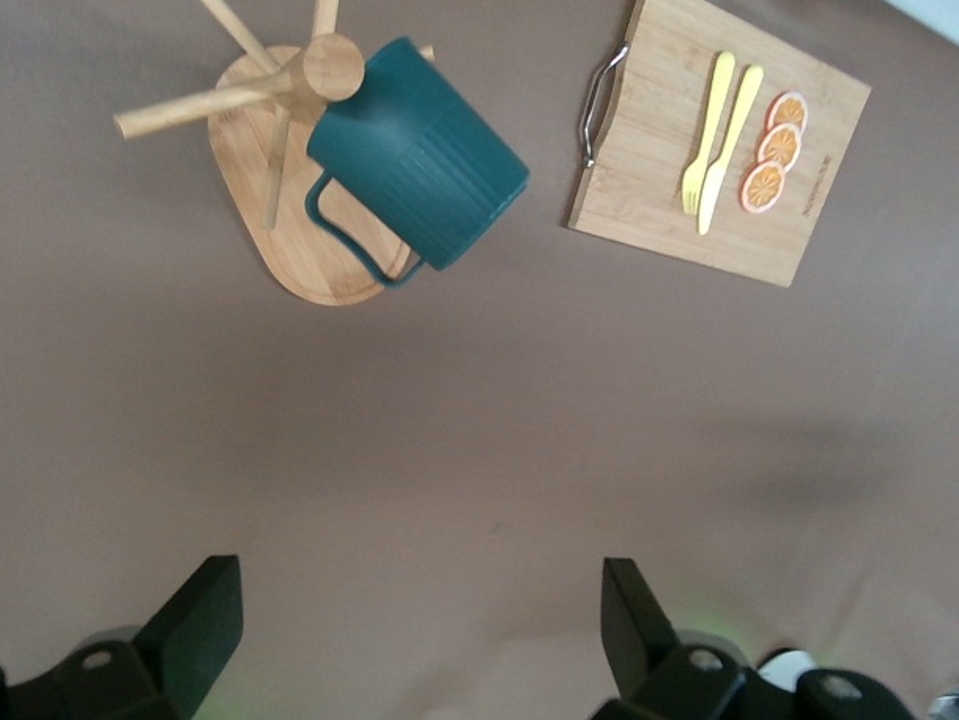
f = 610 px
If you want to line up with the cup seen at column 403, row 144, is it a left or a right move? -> left
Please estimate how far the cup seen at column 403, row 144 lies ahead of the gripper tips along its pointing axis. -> 15 cm
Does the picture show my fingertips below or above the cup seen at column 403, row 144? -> below
